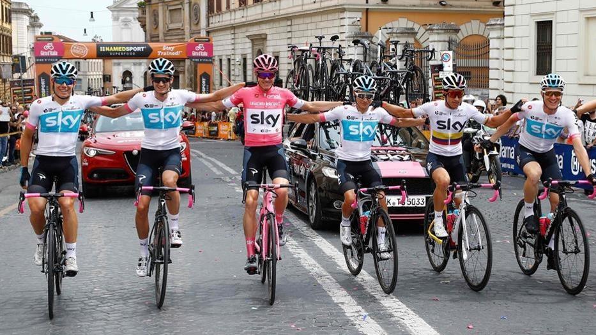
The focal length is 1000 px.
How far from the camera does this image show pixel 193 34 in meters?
72.3

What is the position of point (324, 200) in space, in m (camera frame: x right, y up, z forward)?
(0.33, -0.41, 12.35)

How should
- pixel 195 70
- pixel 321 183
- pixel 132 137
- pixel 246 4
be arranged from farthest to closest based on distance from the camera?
pixel 195 70
pixel 246 4
pixel 132 137
pixel 321 183

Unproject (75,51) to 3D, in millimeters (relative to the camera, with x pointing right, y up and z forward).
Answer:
(-9744, 5101, 44104)

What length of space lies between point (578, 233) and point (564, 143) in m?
11.8

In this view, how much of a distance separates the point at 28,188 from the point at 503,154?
1619cm

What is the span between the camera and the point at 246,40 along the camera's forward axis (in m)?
57.4

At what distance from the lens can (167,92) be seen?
29.3ft

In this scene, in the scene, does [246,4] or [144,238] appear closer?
[144,238]

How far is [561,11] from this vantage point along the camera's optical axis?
1092 inches

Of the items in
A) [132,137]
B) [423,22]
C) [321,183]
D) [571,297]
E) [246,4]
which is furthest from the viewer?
[246,4]

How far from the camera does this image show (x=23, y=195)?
831cm

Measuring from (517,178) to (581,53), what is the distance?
6980mm

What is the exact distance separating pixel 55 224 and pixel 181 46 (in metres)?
38.9

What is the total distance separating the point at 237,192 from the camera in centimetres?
1812

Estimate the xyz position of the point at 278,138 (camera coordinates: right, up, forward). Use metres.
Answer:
(-0.17, 0.26, 9.02)

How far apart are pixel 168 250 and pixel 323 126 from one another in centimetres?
572

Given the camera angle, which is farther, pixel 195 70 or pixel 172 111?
pixel 195 70

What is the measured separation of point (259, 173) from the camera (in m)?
9.10

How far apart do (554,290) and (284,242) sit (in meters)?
2.39

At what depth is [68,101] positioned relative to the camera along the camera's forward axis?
28.2ft

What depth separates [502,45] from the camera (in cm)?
3125

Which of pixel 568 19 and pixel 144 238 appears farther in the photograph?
pixel 568 19
